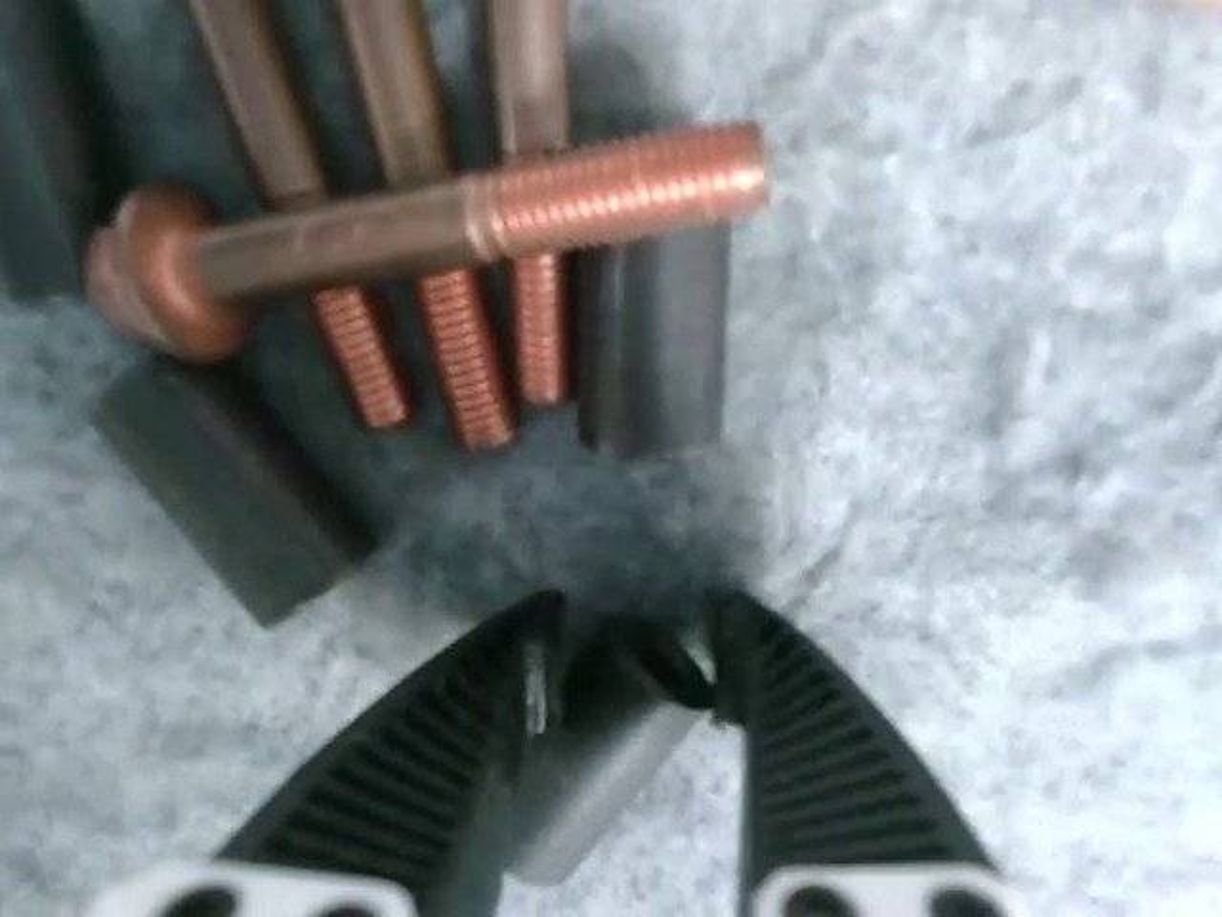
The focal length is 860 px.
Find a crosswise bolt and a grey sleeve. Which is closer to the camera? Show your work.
Crosswise bolt: at (440, 218), depth ≈ 9.3 cm
Grey sleeve: at (583, 776), depth ≈ 11.3 cm
Compare the depths: 9.3 < 11.3
Closer: crosswise bolt
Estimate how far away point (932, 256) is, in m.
0.11
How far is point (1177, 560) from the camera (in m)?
0.12
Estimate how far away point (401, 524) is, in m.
0.12
